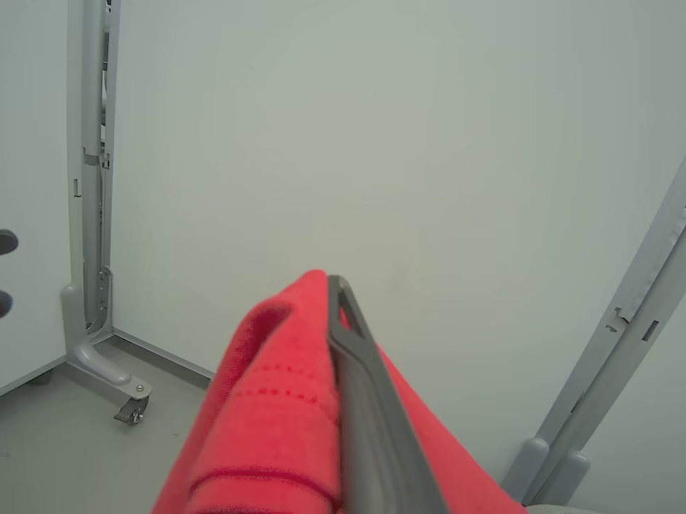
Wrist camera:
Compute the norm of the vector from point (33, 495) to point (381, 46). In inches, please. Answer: 36.3 inches
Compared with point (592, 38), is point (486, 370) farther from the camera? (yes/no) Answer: yes
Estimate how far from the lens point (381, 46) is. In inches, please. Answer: 21.4 inches
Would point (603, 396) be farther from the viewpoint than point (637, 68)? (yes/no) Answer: yes
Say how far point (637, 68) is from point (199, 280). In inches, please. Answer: 31.4 inches
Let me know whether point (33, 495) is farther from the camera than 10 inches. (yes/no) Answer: yes
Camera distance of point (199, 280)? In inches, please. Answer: 29.2 inches
